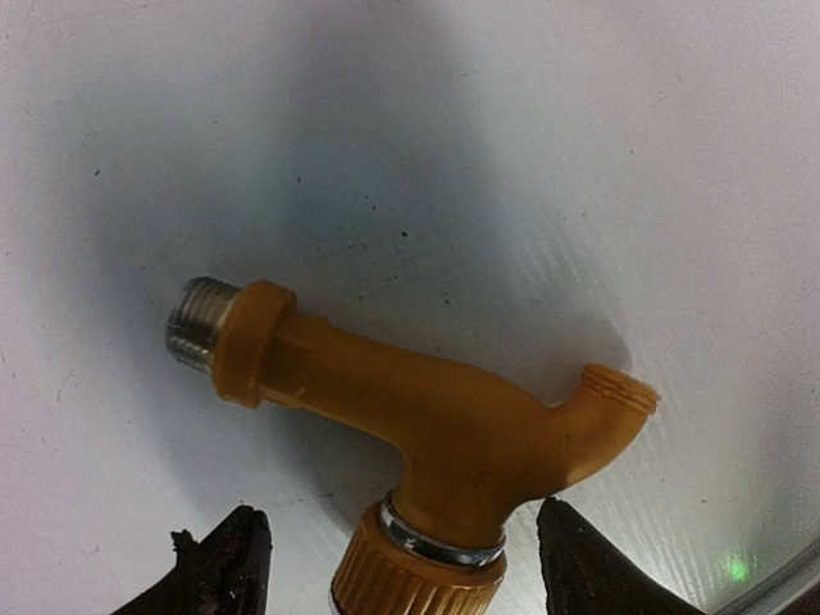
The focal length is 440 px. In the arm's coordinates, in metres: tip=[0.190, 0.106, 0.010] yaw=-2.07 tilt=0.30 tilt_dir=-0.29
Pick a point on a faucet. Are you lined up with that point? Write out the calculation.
Faucet: at (482, 447)
Spot straight below the gripper: (410, 528)
Error right in the image ≈ 0.014 m
Error up in the image ≈ 0.024 m
Image right, in the arm's axes = (cos(yaw), sin(yaw)) = (cos(-2.07), sin(-2.07)) = (-0.479, -0.878)
Image up, in the arm's axes = (-sin(yaw), cos(yaw)) = (0.878, -0.479)
Move = error right * image right + error up * image up = 0.014 * (-0.479, -0.878) + 0.024 * (0.878, -0.479) = (0.014, -0.024) m
Target = tip + move = (0.190, 0.106) + (0.014, -0.024) = (0.204, 0.082) m
Length of the move = sqrt(0.014^2 + (-0.024)^2) = 0.028 m
Lined up (within 0.02 m)? 0.028 >= 0.02, so no
